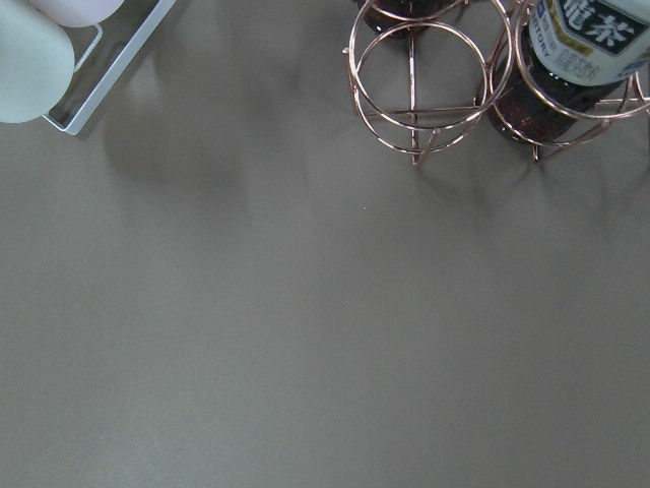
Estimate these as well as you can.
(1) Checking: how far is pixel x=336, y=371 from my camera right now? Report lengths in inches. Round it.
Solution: 15 in
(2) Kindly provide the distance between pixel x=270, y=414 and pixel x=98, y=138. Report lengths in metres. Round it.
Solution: 0.27 m
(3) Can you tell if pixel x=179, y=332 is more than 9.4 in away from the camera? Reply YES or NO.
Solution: YES
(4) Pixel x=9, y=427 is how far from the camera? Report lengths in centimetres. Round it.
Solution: 40 cm
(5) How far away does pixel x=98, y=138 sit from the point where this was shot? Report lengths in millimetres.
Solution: 396 mm
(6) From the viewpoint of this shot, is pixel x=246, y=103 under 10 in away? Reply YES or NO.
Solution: NO
